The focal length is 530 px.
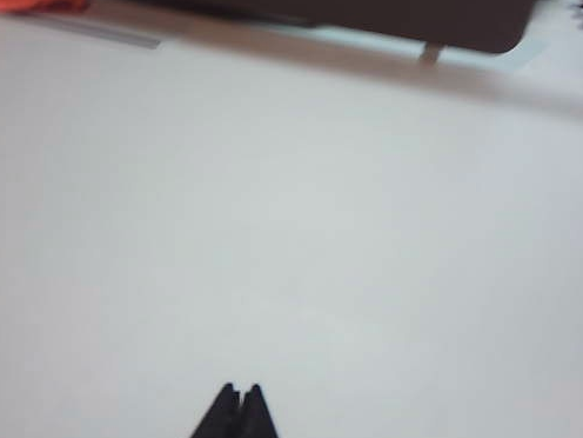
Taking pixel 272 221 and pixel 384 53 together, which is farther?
pixel 384 53

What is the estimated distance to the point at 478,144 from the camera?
516 mm

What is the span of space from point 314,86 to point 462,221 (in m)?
0.27

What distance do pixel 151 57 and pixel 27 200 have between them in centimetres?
30.0

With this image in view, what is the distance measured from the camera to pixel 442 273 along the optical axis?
0.36m

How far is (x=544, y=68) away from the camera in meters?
0.71

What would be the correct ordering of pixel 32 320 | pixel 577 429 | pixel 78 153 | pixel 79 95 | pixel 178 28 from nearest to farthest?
pixel 577 429, pixel 32 320, pixel 78 153, pixel 79 95, pixel 178 28

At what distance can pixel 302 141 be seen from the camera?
48.9cm

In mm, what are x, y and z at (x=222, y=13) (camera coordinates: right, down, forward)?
(-102, -304, 783)

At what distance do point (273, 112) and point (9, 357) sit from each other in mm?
337

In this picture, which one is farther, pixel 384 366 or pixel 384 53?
pixel 384 53

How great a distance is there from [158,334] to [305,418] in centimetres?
9.2

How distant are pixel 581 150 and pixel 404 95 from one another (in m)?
0.19

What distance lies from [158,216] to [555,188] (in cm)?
33.2

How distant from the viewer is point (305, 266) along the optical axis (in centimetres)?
35.2

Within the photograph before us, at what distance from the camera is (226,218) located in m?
0.39

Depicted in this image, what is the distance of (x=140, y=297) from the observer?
0.32 meters

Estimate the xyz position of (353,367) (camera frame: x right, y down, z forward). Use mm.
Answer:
(33, 80, 290)

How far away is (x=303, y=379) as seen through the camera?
28.2cm

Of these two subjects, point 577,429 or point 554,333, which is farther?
point 554,333

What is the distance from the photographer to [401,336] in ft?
1.02

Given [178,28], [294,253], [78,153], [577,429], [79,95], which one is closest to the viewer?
[577,429]

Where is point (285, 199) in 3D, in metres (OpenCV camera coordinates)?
(-0.005, -0.015, 0.413)
